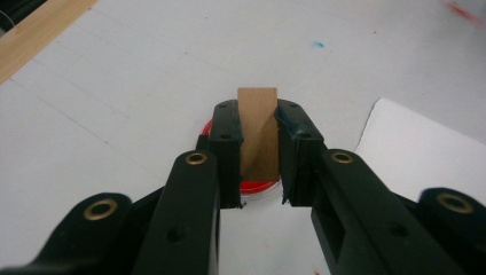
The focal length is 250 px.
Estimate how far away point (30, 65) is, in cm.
27.4
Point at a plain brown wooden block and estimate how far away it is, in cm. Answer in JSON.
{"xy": [22, 42], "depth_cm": 30.3}
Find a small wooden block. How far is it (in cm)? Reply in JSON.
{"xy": [257, 99], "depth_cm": 10.0}
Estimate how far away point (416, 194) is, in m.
0.187
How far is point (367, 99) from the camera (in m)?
0.224
